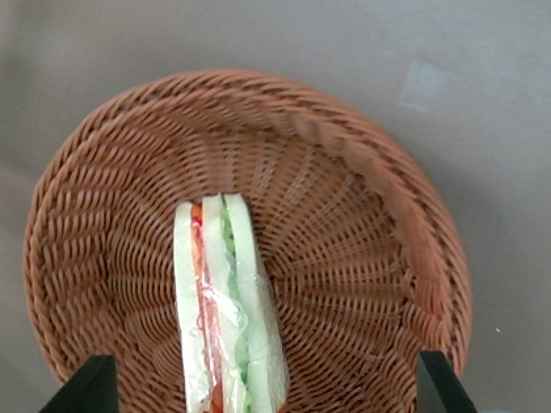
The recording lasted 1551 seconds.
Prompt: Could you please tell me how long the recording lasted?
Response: The recording lasted 1551 seconds.

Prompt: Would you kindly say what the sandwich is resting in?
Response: The sandwich is resting in a woven basket.

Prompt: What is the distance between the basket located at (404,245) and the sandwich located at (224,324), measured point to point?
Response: 13.0 centimetres

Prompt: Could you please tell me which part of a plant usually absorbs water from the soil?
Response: The roots usually absorb water from the soil.

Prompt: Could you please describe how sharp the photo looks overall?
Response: Slightly soft and grainy.

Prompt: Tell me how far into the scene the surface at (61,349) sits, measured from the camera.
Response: 37.6 centimetres

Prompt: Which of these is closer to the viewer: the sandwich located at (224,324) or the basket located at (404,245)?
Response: The sandwich

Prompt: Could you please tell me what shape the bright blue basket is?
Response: The basket is round, but it is brown rather than bright blue.

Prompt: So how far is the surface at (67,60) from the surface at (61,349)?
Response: 20.8 centimetres

